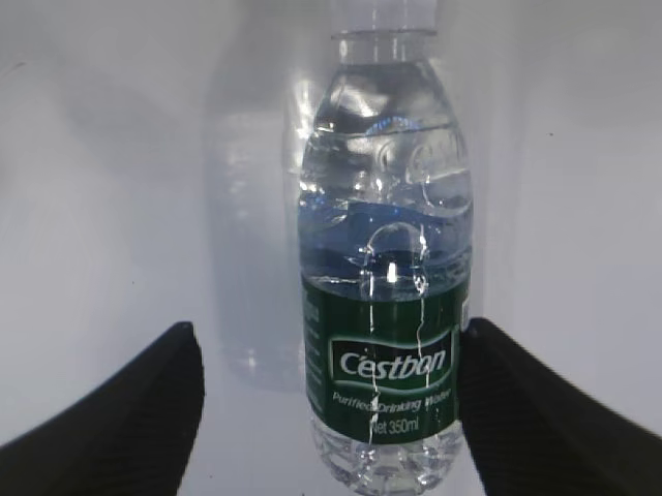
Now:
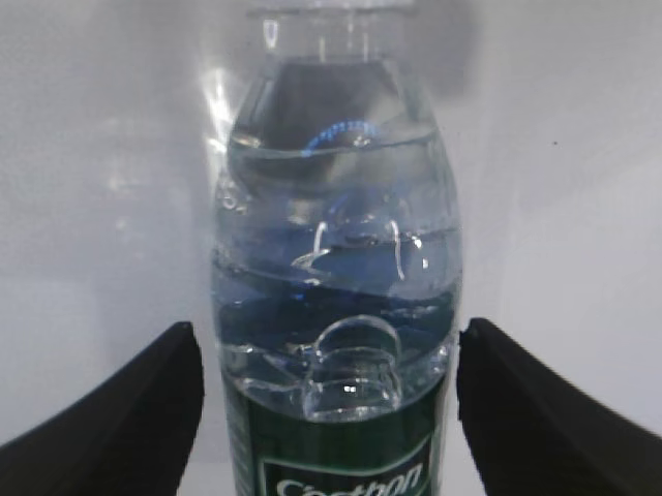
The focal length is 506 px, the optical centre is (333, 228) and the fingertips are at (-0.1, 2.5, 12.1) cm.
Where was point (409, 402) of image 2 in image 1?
[434, 293]
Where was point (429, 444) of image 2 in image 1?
[450, 337]
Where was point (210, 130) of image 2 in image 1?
[297, 123]
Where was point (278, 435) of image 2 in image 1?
[343, 316]
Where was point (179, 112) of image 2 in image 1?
[277, 110]
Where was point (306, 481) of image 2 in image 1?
[361, 352]
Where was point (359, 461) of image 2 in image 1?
[398, 336]
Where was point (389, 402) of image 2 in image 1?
[420, 291]
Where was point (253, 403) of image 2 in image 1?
[327, 293]
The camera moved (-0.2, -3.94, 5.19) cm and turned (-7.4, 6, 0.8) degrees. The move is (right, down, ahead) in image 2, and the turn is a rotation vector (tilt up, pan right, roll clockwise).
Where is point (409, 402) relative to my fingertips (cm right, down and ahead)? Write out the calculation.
In image 1: (434, 293)
Lens distortion: small
Corrected for the turn = (434, 293) rotated by (7.4, -6, -0.8) degrees = (380, 226)
Shift in y = 226 - 402 = -176 px
Pixels from centre = 226 - 228 = -2 px
Depth = (focal length * move down - pixels from centre * move ahead) / shift = (506 * (-3.94) - (-2) * 5.19) / (-176) = (-1993.64 - (-10.38)) / (-176) = -1983.26 / (-176) = 11.3 cm
Right of the camera = (x - centre x) * depth / focal length = (409 - 333) * 11.3 / 506 = 1.7 cm
Down from the camera = (y - centre y) * depth / focal length = (402 - 228) * 11.3 / 506 = 3.9 cm
From the fingertips = (right, down, depth) - fingertips = (1.7, 3.9, 11.3) - (-0.1, 2.5, 12.1) = (1.8, 1.4, -0.8) cm
Between the fingers? yes
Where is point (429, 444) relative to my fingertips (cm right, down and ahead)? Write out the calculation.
In image 1: (450, 337)
Lens distortion: small
Corrected for the turn = (450, 337) rotated by (7.4, -6, -0.8) degrees = (395, 267)
Shift in y = 267 - 444 = -177 px
Pixels from centre = 267 - 228 = 39 px
Depth = (focal length * move down - pixels from centre * move ahead) / shift = (506 * (-3.94) - 39 * 5.19) / (-177) = (-1993.64 - 202.41) / (-177) = -2196.05 / (-177) = 12.4 cm
Right of the camera = (x - centre x) * depth / focal length = (429 - 333) * 12.4 / 506 = 2.4 cm
Down from the camera = (y - centre y) * depth / focal length = (444 - 228) * 12.4 / 506 = 5.3 cm
From the fingertips = (right, down, depth) - fingertips = (2.4, 5.3, 12.4) - (-0.1, 2.5, 12.1) = (2.5, 2.8, 0.3) cm
Between the fingers? no
